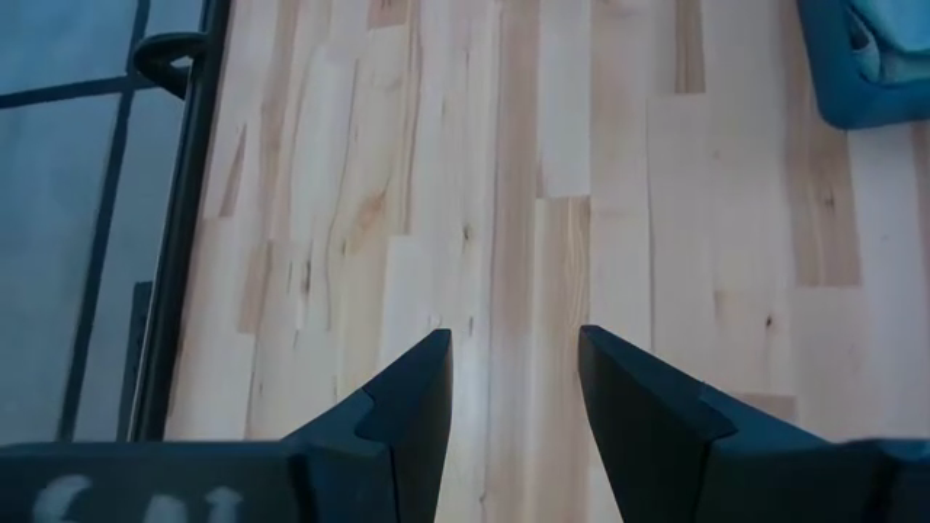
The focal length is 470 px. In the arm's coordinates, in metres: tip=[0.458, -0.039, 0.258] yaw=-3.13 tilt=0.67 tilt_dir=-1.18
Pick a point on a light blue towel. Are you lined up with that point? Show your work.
Light blue towel: pixel (890, 23)
Going straight down, the gripper lands at: (582, 379)
Error right in the picture ~ 0.198 m
Error up in the picture ~ 0.204 m
Picture right, in the arm's axes = (cos(yaw), sin(yaw)) = (cos(-3.13), sin(-3.13)) = (-1.000, -0.012)
Picture up, in the arm's axes = (-sin(yaw), cos(yaw)) = (0.012, -1.000)
Move = error right * picture right + error up * picture up = 0.198 * (-1.000, -0.012) + 0.204 * (0.012, -1.000) = (-0.196, -0.206) m
New position = tip + move = (0.458, -0.039) + (-0.196, -0.206) = (0.262, -0.245) m
Length of the move = sqrt((-0.196)**2 + (-0.206)**2) = 0.284 m
Lined up (within 0.02 m)? 0.284 >= 0.02, so no
